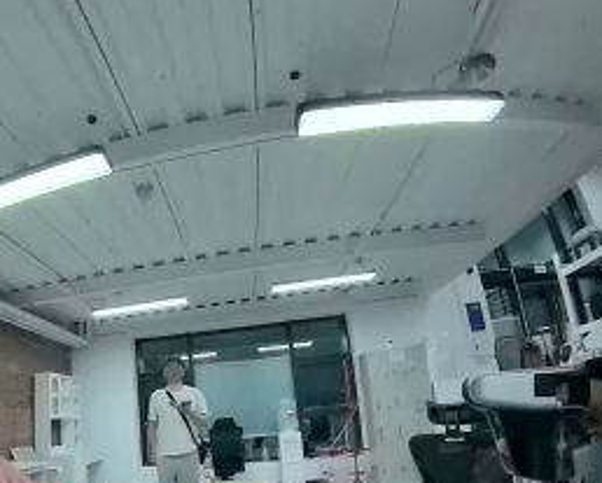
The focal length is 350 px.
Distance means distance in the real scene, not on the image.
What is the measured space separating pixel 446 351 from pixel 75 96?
5.671m

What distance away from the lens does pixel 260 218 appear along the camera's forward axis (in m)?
3.450

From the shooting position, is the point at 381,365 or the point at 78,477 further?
the point at 381,365

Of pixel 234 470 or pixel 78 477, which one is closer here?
pixel 78 477

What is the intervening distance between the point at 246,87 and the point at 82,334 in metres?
4.927

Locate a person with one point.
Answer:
[183,423]

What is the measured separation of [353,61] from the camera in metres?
2.119

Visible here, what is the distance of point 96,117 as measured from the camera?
1873mm

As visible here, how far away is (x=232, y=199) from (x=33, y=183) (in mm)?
1690

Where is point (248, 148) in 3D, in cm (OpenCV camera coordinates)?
(-33.7, -65.7, 255.4)

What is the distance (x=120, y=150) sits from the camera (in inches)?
79.88

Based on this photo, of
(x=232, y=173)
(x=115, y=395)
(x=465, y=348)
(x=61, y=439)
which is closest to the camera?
(x=232, y=173)

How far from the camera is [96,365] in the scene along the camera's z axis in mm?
4847

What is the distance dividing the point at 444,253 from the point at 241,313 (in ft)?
10.196

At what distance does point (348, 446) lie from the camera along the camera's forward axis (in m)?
5.079

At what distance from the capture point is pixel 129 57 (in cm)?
164.5

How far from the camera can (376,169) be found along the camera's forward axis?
3135mm

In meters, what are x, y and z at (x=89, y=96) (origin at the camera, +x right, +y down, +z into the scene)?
(-1.071, -0.878, 1.732)
